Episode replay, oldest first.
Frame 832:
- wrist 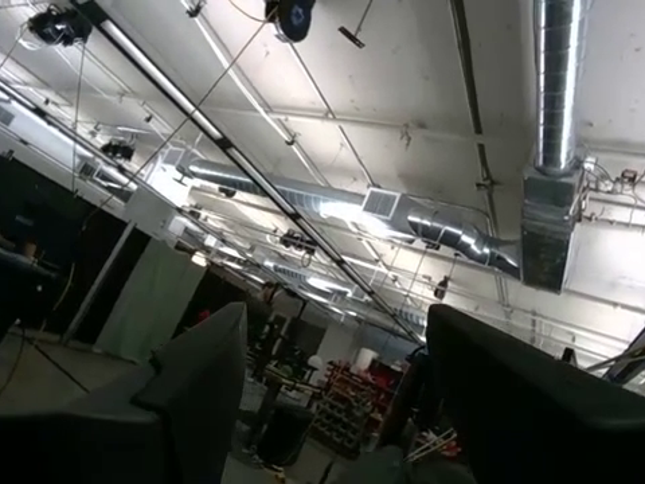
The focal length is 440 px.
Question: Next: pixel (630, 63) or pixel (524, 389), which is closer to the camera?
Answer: pixel (524, 389)

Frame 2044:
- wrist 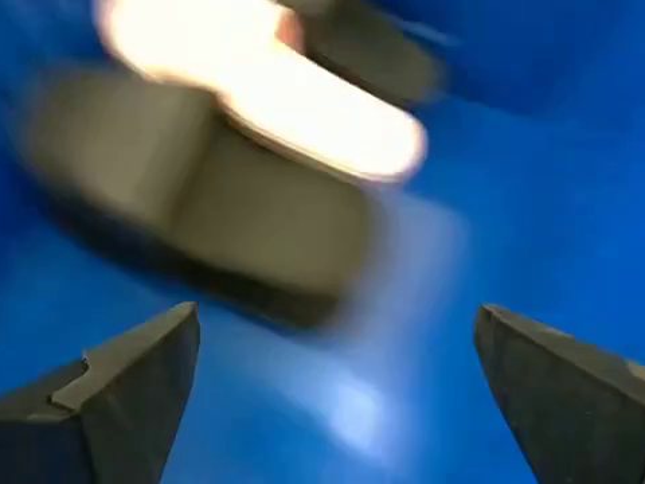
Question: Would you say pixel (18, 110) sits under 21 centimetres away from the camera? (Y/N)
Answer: N

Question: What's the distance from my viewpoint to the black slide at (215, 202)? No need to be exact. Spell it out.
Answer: twenty-eight centimetres

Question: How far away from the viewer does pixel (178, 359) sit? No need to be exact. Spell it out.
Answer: nine centimetres

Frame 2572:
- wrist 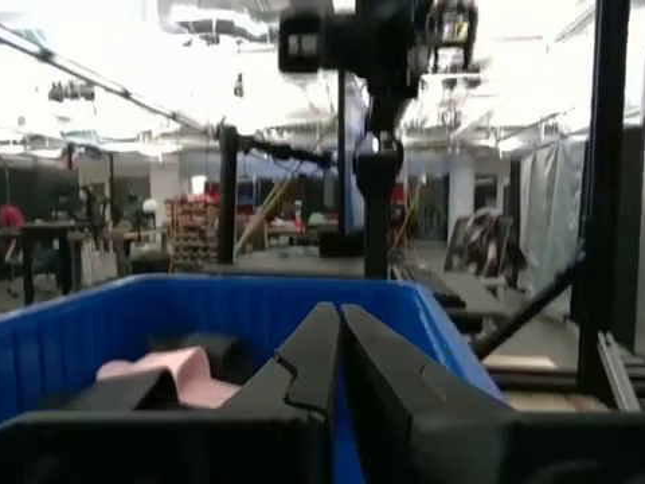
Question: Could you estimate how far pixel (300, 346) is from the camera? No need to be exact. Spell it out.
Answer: eight centimetres

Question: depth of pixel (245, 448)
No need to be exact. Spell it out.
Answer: three centimetres

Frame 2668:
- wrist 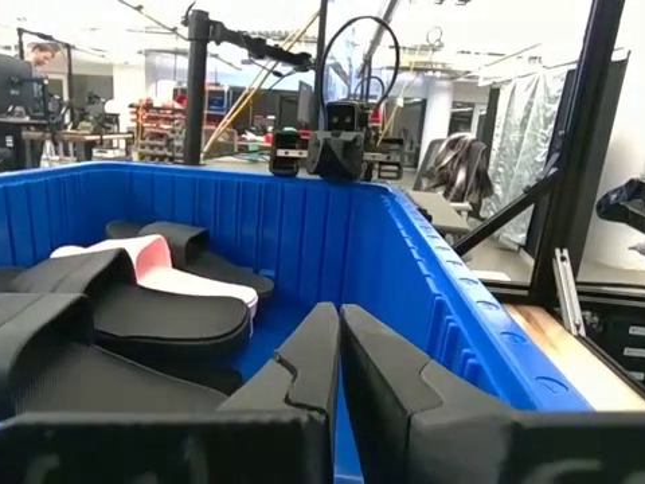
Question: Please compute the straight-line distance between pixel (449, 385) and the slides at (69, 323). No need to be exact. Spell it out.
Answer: thirty-three centimetres

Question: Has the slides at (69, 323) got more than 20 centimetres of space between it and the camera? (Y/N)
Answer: Y

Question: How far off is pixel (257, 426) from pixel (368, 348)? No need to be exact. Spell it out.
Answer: five centimetres

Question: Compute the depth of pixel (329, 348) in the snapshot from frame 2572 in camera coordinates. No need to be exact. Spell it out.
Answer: eight centimetres

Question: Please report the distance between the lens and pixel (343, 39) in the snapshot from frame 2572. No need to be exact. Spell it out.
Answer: thirty-eight centimetres

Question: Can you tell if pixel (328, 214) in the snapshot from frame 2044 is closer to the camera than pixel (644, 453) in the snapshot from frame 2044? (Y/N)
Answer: N

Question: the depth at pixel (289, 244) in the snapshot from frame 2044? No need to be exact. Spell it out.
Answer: twenty-eight centimetres

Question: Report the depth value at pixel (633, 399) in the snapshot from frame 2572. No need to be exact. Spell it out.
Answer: sixty-seven centimetres

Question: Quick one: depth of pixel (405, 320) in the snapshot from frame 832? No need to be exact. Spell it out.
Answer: five hundred twenty-nine centimetres

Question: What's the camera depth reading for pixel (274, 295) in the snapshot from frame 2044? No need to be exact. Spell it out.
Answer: twenty-eight centimetres

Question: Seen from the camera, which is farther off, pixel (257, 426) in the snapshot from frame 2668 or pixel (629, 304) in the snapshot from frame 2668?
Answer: pixel (629, 304) in the snapshot from frame 2668

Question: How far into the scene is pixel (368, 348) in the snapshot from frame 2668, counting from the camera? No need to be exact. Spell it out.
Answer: eight centimetres

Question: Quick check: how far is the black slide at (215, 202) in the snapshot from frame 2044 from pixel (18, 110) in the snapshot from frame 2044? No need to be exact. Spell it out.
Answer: thirteen centimetres

